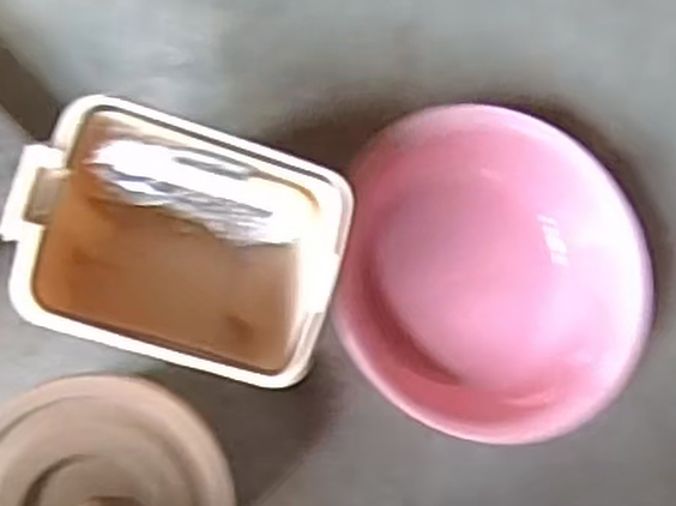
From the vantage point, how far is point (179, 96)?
3.454 ft

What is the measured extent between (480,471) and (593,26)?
58.7 cm

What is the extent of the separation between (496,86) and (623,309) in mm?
330

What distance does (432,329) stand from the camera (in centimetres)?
113.9

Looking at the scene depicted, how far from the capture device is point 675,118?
120.1 centimetres

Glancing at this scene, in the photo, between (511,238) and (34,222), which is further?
(511,238)

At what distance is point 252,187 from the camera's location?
79.2cm

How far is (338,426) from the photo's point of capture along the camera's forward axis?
3.500 ft

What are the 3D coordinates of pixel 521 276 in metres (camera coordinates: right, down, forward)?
(0.226, 0.029, 1.115)

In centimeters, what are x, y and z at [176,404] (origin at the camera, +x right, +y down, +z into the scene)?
(-14.5, 13.7, 81.4)

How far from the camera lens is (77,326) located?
0.715m

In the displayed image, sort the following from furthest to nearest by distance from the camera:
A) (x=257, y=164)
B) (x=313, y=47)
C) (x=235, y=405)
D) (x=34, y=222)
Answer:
(x=313, y=47)
(x=235, y=405)
(x=257, y=164)
(x=34, y=222)

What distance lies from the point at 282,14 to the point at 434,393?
493mm

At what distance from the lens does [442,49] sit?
44.72 inches

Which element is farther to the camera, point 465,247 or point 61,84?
point 465,247

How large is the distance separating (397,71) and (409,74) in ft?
0.050

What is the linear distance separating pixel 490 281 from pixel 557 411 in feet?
0.581

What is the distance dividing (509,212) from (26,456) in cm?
62.2

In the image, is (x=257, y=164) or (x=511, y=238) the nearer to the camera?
(x=257, y=164)

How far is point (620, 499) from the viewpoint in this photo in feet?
3.800

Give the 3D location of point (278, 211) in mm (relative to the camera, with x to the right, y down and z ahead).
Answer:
(-53, -37, 808)

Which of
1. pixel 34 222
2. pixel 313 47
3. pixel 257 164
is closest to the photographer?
pixel 34 222

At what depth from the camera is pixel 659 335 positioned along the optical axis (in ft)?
4.009
